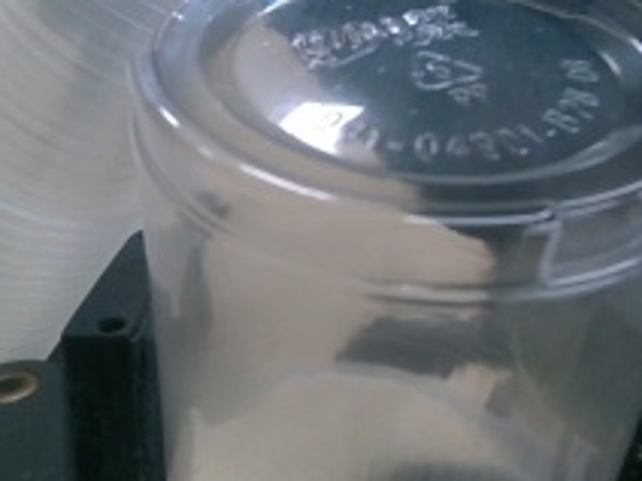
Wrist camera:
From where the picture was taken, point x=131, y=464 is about 7.9 centimeters away.
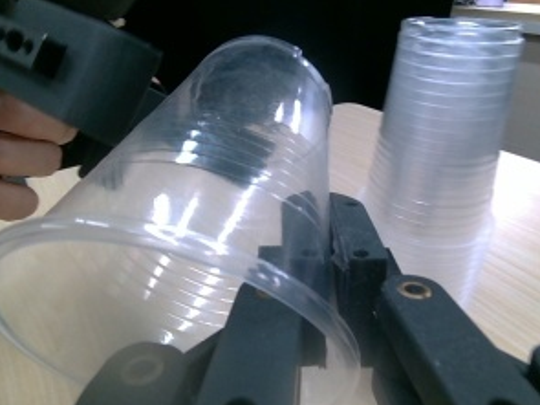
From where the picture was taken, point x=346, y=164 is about 48.3 centimeters away.
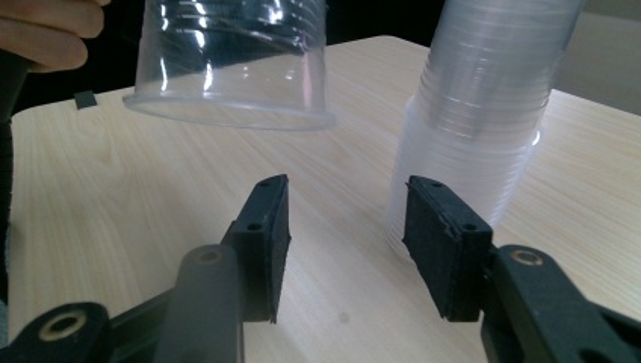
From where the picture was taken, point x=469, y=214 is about 8.1 centimeters away.
